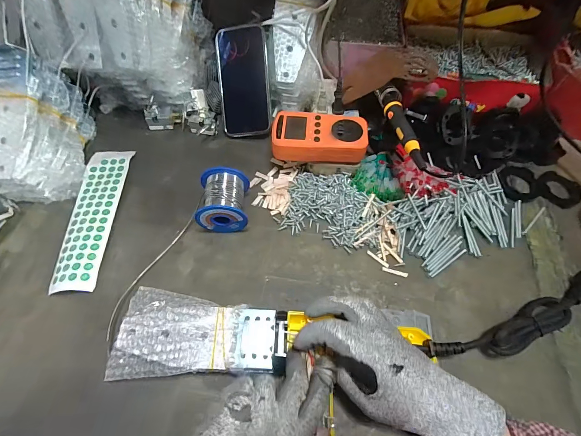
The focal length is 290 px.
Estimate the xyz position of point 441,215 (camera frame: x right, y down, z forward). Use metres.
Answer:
(0.202, -0.003, 0.390)

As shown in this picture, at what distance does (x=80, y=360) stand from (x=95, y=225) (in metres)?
0.16

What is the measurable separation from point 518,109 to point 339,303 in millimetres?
425

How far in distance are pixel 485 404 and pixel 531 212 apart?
0.942 ft

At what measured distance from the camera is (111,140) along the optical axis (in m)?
0.47

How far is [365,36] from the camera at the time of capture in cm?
50.4

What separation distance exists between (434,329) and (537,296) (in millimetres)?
140

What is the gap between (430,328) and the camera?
33.4 centimetres

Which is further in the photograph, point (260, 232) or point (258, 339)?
point (260, 232)

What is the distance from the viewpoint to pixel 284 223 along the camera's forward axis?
0.39 m

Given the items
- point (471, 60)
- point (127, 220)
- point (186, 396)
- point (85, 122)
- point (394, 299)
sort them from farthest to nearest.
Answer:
point (471, 60)
point (85, 122)
point (127, 220)
point (394, 299)
point (186, 396)

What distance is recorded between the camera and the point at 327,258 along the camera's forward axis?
374 mm

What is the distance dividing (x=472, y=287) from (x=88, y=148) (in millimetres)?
585

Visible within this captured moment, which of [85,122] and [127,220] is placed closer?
[127,220]

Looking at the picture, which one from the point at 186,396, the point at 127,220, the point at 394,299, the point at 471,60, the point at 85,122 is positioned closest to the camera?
the point at 186,396

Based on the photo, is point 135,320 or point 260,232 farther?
point 260,232

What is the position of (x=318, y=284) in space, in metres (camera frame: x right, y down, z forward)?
(0.035, 0.082, 0.361)

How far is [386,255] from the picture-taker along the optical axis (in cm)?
37.5

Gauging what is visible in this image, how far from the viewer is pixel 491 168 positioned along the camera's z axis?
43.1 centimetres

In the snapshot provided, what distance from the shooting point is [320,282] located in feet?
1.19

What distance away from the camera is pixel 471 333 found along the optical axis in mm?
328

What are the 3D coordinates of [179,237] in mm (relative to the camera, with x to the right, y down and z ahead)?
(-146, 26, 383)

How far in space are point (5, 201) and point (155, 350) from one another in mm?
307
